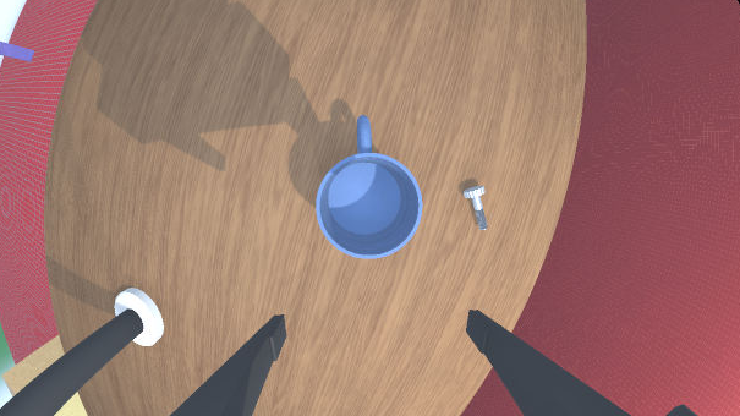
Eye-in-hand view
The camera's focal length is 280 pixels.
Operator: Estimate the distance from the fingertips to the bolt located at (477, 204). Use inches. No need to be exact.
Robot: I'd put it at 8 inches.
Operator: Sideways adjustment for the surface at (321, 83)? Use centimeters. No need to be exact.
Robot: Something like 5 centimeters to the left.
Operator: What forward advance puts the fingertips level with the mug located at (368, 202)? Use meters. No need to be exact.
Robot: It's 0.18 meters.
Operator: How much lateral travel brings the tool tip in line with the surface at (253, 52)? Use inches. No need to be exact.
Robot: 5 inches to the left to line up with the surface at (253, 52).
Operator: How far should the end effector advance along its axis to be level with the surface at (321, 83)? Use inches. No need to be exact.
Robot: 7 inches or so.
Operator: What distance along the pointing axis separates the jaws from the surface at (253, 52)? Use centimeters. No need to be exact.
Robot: Still 18 centimeters.
